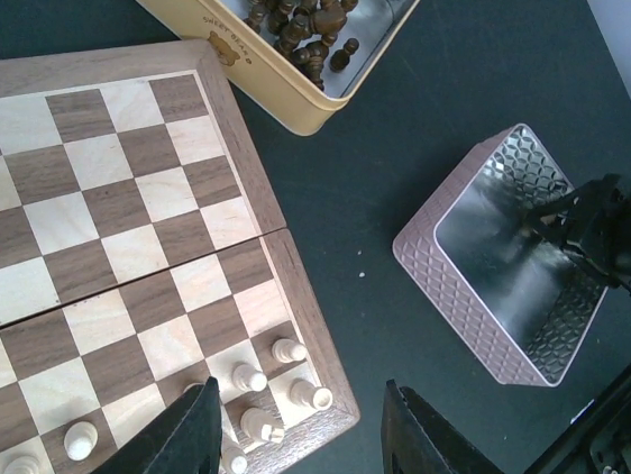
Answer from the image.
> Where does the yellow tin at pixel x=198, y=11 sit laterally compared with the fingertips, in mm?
left 72 millimeters
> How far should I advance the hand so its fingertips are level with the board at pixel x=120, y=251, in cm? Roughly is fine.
around 16 centimeters
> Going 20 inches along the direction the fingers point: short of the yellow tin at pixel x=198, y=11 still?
no
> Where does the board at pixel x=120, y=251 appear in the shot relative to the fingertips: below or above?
above
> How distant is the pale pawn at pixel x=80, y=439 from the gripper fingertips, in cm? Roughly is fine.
around 18 centimeters
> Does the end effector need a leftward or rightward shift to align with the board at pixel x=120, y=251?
left
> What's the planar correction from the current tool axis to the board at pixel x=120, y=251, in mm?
left 107 millimeters, down 36 millimeters
